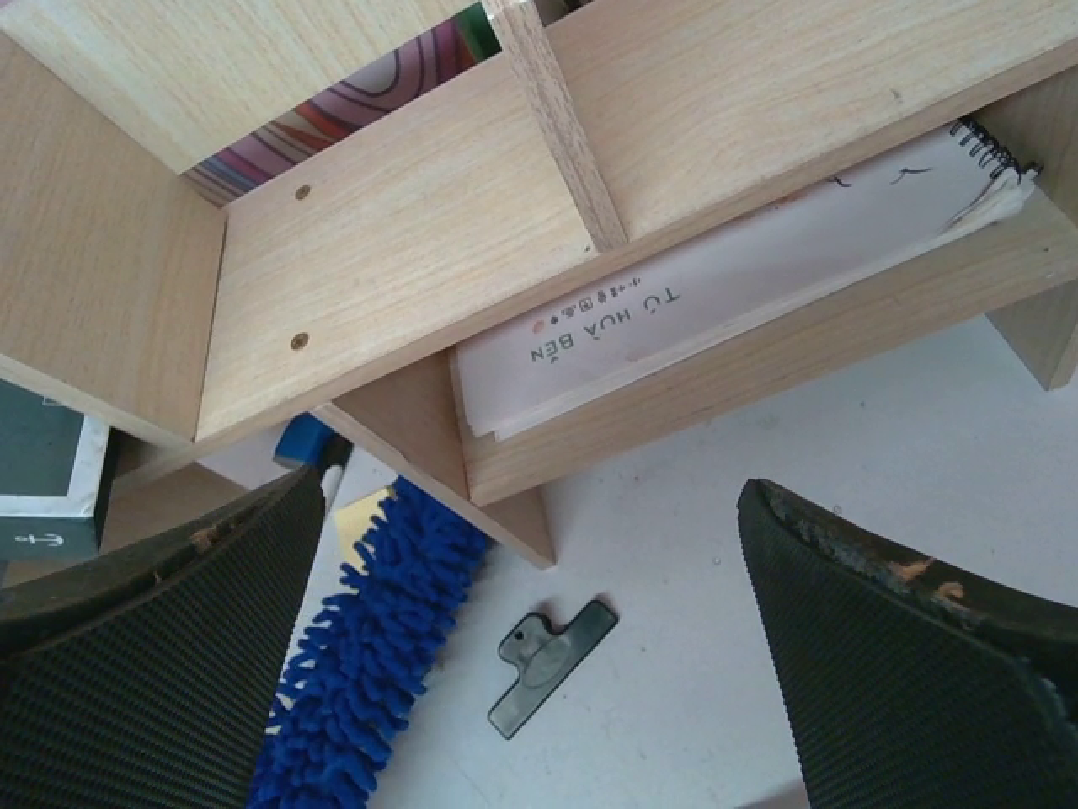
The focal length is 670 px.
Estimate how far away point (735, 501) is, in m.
0.424
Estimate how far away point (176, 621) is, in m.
0.090
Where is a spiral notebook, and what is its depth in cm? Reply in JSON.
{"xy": [949, 184], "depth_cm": 30.6}
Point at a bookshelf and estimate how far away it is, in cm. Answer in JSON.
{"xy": [354, 268], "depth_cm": 27.8}
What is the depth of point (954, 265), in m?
0.305
